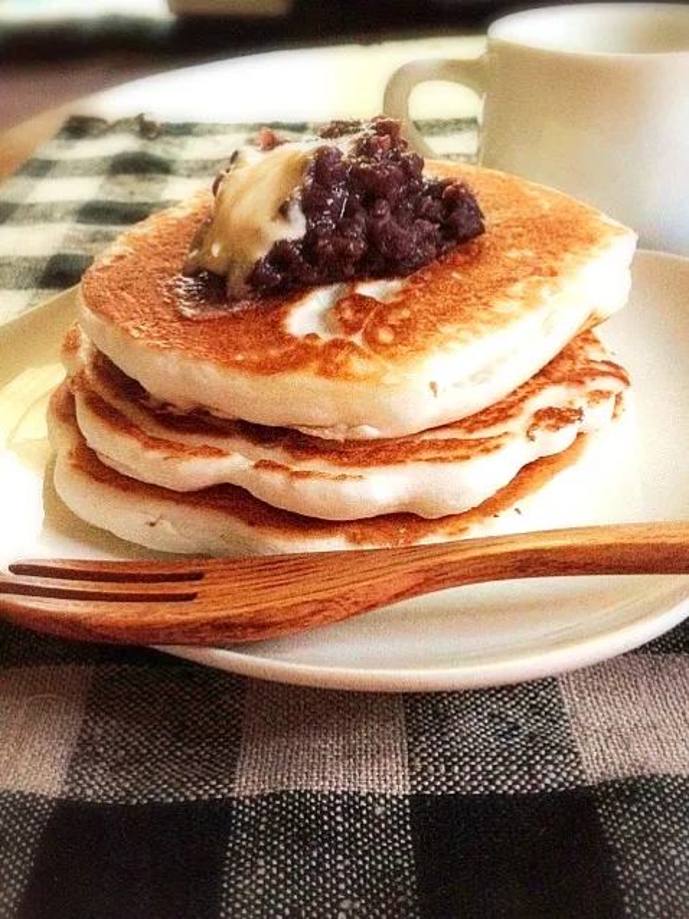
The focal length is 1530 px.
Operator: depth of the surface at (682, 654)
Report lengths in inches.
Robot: 11.7
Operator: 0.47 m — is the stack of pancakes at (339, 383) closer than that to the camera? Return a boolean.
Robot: True
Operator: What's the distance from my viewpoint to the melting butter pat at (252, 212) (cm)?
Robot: 32.1
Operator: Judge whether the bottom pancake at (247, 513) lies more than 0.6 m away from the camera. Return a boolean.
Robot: False
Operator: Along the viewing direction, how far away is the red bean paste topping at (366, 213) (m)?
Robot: 0.320
